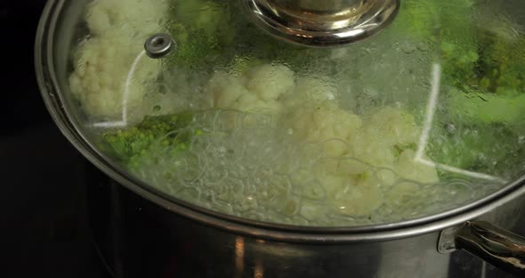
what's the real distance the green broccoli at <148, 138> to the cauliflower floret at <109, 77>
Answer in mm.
39 millimetres
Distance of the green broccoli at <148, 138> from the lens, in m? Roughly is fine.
0.40 metres
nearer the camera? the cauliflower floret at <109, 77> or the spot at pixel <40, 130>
the cauliflower floret at <109, 77>
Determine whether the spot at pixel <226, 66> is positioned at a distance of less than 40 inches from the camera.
yes
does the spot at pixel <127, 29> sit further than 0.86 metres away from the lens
no
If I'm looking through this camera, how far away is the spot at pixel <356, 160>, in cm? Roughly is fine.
38 centimetres
